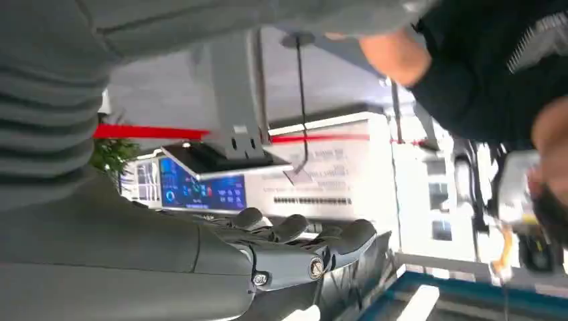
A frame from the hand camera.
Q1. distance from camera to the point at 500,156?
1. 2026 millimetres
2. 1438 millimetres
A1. 2. 1438 millimetres

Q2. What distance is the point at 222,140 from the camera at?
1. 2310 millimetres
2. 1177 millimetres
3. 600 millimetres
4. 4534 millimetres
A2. 2. 1177 millimetres

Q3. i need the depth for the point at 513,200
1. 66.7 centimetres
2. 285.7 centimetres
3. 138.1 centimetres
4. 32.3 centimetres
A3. 3. 138.1 centimetres

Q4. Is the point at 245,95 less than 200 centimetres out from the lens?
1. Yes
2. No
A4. 1. Yes

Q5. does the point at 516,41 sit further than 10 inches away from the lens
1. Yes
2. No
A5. 1. Yes

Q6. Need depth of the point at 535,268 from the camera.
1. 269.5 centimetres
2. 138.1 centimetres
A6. 2. 138.1 centimetres

